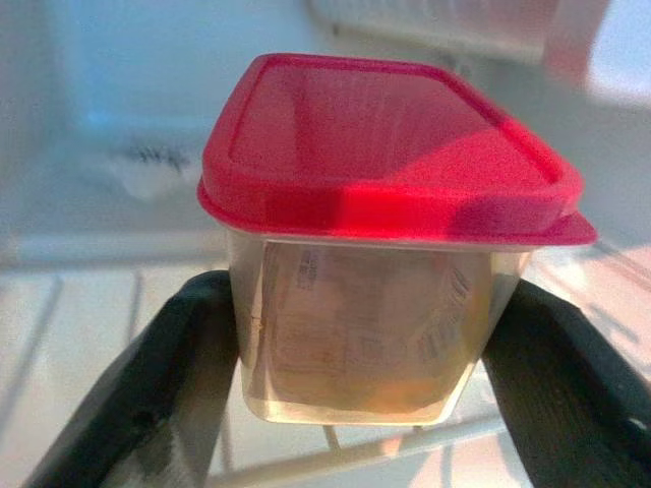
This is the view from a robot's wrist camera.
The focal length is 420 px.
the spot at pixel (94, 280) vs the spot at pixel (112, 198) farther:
the spot at pixel (112, 198)
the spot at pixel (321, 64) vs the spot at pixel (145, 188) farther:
the spot at pixel (145, 188)
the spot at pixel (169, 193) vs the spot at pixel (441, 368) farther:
the spot at pixel (169, 193)
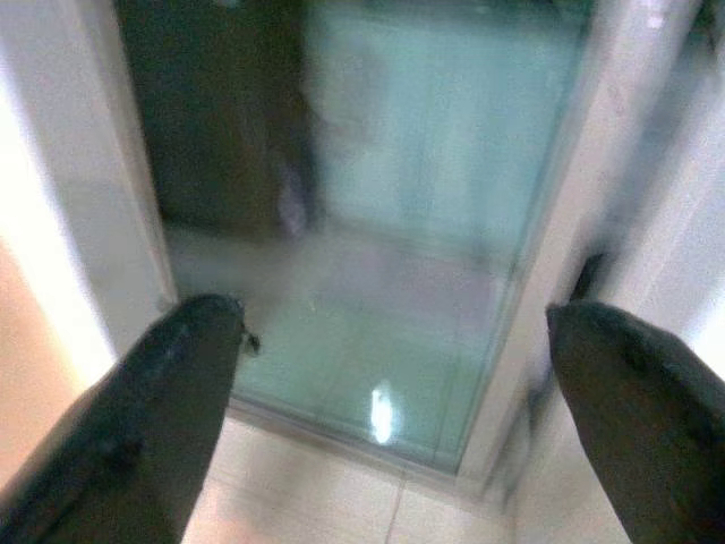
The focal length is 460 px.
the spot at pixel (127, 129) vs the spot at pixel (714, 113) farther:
the spot at pixel (127, 129)
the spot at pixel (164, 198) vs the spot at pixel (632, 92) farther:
the spot at pixel (164, 198)
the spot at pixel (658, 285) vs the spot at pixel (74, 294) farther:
the spot at pixel (74, 294)
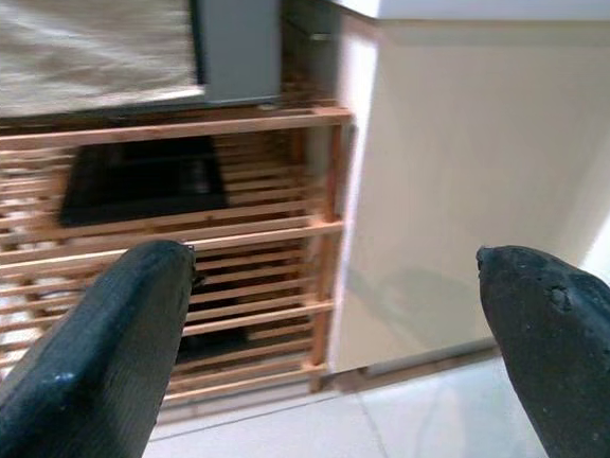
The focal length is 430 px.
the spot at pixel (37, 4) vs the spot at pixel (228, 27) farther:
the spot at pixel (228, 27)
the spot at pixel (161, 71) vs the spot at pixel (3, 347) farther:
the spot at pixel (3, 347)
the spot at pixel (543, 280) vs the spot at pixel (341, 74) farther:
the spot at pixel (341, 74)
